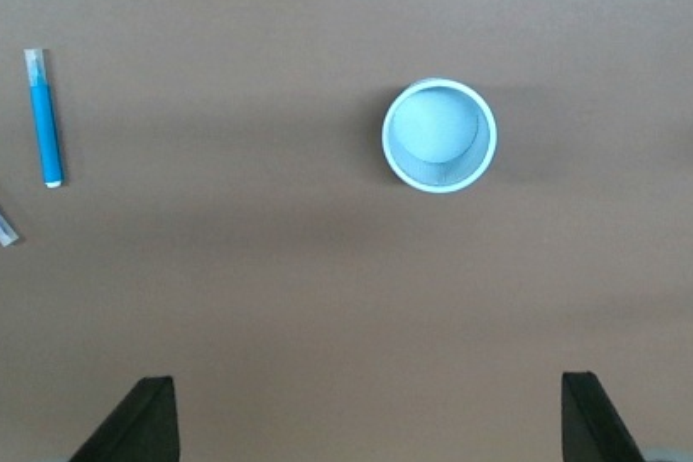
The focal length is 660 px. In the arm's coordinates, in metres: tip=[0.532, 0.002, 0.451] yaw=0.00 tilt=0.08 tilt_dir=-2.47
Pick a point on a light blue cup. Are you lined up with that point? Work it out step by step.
Light blue cup: pixel (440, 134)
Where the gripper would land: (426, 131)
Gap right in the picture ≈ 0.013 m
Gap up in the picture ≈ -0.003 m
Picture right, in the arm's axes = (cos(yaw), sin(yaw)) = (cos(0.00), sin(0.00)) = (1.000, 0.000)
Picture up, in the arm's axes = (-sin(yaw), cos(yaw)) = (0.000, 1.000)
Move = gap right × picture right + gap up × picture up = 0.013 × (1.000, 0.000) + (-0.003) × (0.000, 1.000) = (0.013, -0.003) m
Target = tip + move = (0.532, 0.002) + (0.013, -0.003) = (0.545, -0.001) m
Distance to move = √(0.013² + (-0.003)²) = 0.013 m
Lined up (within 0.02 m)? 0.013 < 0.02, so yes
